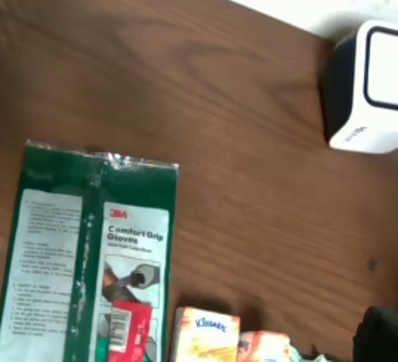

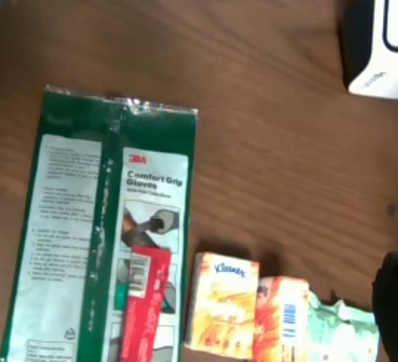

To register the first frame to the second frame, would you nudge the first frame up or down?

Up

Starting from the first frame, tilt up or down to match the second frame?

Down

